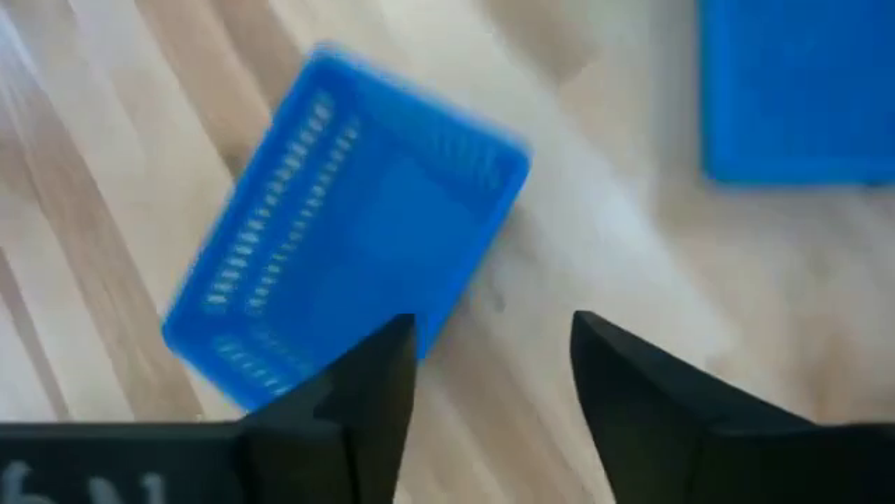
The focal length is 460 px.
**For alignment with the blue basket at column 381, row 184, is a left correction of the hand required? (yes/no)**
Yes

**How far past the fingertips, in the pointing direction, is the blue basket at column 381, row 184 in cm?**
Roughly 16.7 cm.

